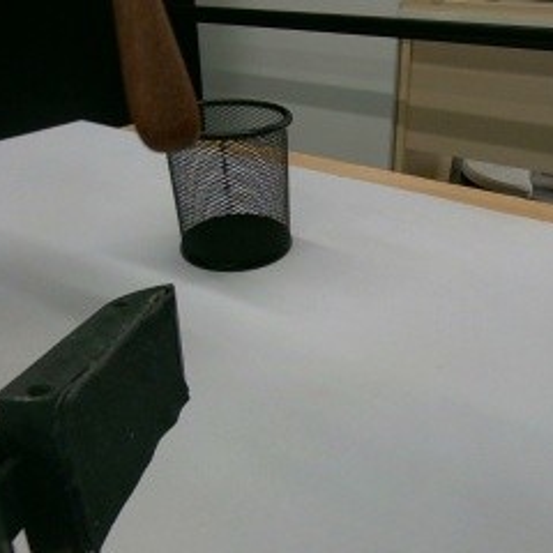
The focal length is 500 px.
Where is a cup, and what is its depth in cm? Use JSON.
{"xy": [233, 183], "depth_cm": 31.8}
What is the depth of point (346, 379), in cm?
25.9
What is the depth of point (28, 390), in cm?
6.1
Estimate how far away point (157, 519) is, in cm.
18.9
